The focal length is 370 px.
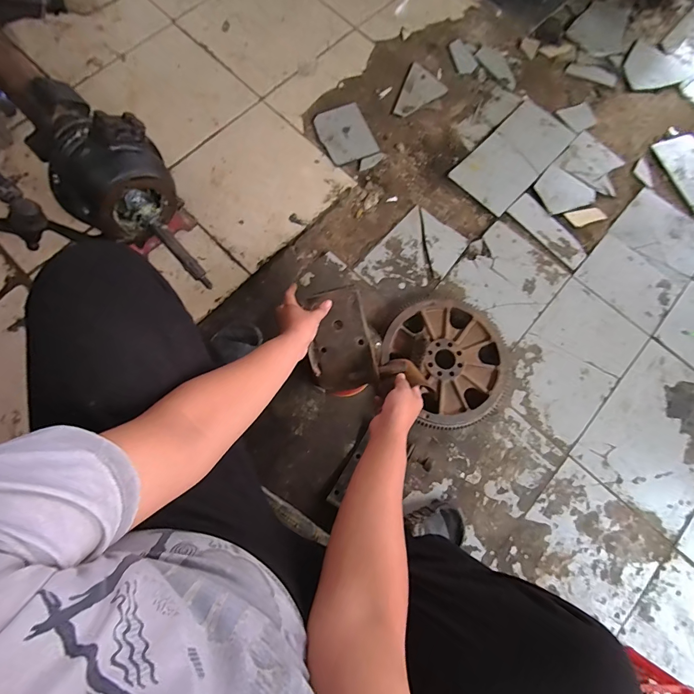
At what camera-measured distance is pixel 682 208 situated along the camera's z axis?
1022mm

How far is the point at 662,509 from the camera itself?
842 mm

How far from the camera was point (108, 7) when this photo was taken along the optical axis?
101.3 centimetres

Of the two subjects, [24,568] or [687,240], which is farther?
[687,240]

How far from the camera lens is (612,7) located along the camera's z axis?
43.93 inches

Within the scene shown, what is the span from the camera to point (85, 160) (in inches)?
23.17

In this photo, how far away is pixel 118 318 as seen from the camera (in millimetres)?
414

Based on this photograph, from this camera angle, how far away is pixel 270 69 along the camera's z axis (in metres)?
1.048

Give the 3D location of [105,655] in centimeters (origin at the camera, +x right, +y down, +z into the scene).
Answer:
(-13.8, 17.7, 21.4)

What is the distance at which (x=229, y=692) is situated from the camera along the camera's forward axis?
0.261m

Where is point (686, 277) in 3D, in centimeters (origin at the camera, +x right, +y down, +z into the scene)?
(87.9, -18.0, 96.9)

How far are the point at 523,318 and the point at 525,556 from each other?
549 mm

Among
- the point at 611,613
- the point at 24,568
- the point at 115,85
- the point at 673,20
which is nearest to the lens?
the point at 24,568

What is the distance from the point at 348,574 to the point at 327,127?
3.454 feet

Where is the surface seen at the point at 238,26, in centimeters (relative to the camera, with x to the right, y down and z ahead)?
(-30.5, -90.5, 105.4)

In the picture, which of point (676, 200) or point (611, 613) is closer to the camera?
point (611, 613)

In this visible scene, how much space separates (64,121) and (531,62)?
1.201 metres

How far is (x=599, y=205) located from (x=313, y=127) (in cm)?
81.3

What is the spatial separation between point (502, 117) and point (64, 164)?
3.514ft

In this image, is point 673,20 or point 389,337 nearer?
point 389,337

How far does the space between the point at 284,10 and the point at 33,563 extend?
4.567 ft

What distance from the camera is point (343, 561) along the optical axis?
43.0cm

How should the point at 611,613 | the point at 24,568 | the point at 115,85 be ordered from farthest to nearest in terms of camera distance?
the point at 115,85 > the point at 611,613 > the point at 24,568
